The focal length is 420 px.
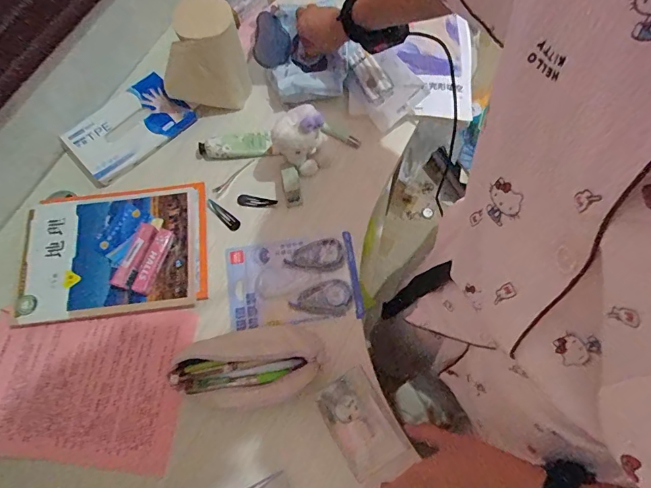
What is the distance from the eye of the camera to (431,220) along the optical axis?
151.0 cm

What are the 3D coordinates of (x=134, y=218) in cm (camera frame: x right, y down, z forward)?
(-29.0, -3.9, 64.1)

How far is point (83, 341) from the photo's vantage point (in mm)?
591

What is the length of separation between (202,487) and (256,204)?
39.5 cm

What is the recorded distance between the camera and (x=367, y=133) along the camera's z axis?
700 millimetres

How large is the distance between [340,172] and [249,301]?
0.825 ft

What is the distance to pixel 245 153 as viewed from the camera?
69.1cm

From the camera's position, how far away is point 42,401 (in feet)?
1.862

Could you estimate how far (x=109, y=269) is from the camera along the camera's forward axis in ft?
2.017

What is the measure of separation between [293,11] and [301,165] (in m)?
0.289

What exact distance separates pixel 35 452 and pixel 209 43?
596 mm

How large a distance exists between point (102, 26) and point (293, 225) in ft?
1.428

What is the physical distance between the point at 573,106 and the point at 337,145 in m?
0.503

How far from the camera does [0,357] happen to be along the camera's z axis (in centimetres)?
58.0

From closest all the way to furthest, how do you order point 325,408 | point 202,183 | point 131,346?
point 325,408 → point 131,346 → point 202,183

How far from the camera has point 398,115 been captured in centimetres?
67.7

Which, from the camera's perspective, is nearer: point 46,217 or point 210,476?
point 210,476

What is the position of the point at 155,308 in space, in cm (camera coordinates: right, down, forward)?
(-23.9, 9.1, 59.8)

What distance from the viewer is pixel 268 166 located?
0.681m

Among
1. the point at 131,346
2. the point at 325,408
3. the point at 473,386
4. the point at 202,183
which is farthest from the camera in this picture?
the point at 202,183

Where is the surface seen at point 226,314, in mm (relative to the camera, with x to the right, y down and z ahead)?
(-141, 100, 603)

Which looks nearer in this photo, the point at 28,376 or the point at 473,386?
the point at 473,386
